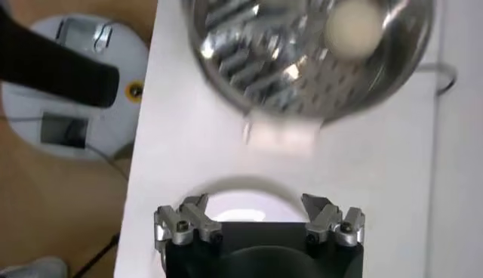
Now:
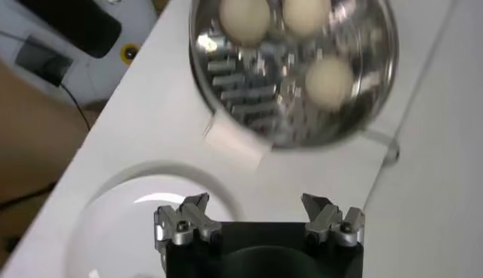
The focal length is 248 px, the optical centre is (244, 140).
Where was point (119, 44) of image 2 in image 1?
[122, 86]
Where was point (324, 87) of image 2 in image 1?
[352, 35]
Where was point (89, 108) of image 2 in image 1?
[118, 157]
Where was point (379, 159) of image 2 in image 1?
[430, 91]
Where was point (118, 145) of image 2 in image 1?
[161, 181]
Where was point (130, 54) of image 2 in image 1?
[135, 92]
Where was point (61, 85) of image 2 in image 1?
[86, 146]
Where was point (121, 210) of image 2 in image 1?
hidden
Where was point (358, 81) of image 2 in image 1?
[387, 14]
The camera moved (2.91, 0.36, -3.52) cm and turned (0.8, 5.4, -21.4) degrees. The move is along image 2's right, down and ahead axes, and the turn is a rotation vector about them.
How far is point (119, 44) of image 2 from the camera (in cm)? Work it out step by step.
In image 1: (122, 86)
Lens distortion: small
Corrected for the turn = (122, 86) rotated by (-0.8, -5.4, 21.4) degrees = (122, 40)
Shift in y = 40 - 44 = -4 px, too small to triangulate
Depth by eye ≈ 94.2 cm
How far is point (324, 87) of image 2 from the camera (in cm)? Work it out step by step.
In image 1: (352, 35)
Lens distortion: small
Corrected for the turn = (352, 35) rotated by (-0.8, -5.4, 21.4) degrees = (354, 83)
Shift in x = 354 - 324 = 30 px
Pixels from centre = 354 - 244 = 110 px
Depth = (focal length × move right - pixels from centre × move ahead) / shift = (248 × 2.91 - 110 × (-3.52)) / 30 = (721.68 - (-387.2)) / 30 = 1108.88 / 30 = 37.0 cm
